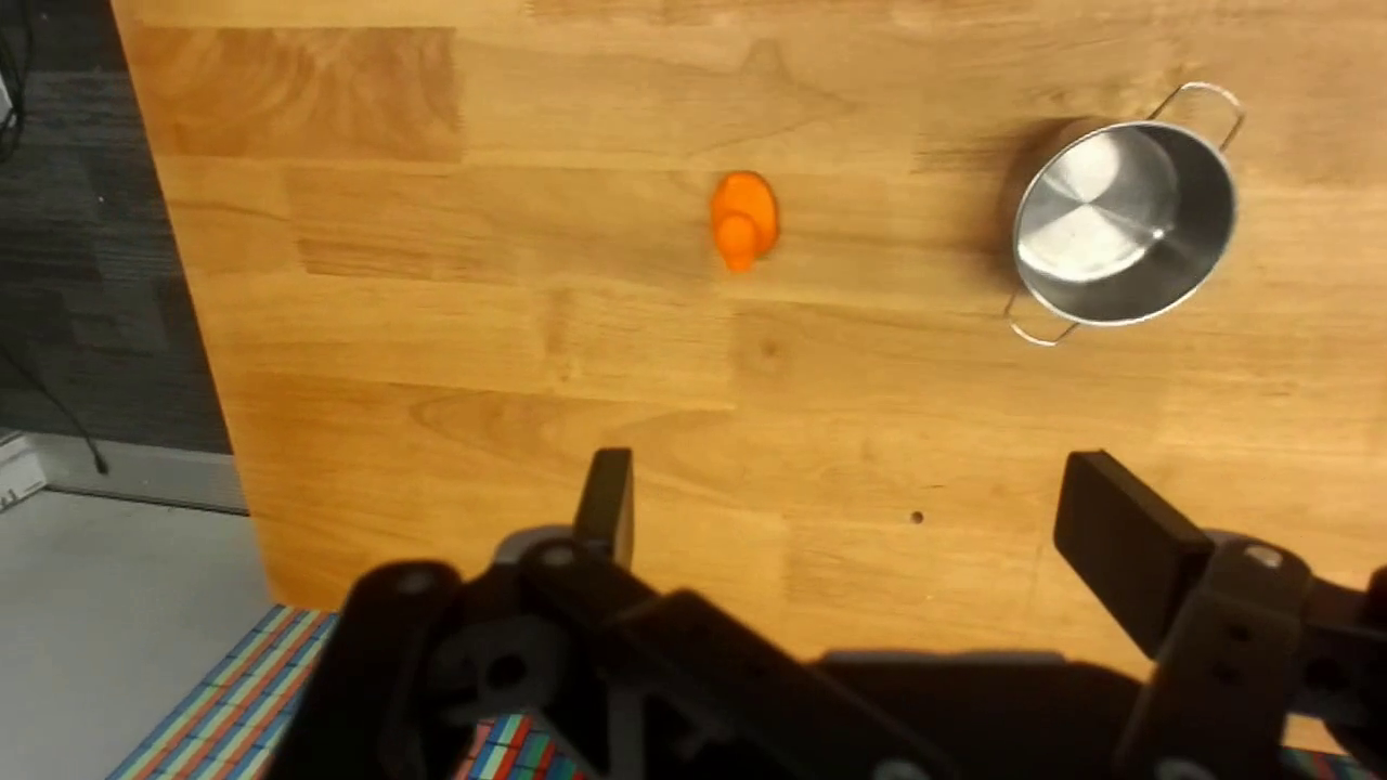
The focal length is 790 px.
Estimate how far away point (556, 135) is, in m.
0.473
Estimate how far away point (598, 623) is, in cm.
9.8
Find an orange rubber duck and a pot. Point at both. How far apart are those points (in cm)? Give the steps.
Orange rubber duck: at (743, 198), depth ≈ 44.1 cm
Pot: at (1124, 212), depth ≈ 42.3 cm
Gap across the image ≈ 20.2 cm
Depth gap = 44.1 - 42.3 = 1.8 cm
Straight-line distance = sqrt(gap across the image^2 + depth gap^2) = sqrt(20.2^2 + 1.8^2) = 20.3 cm
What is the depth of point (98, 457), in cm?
176.9
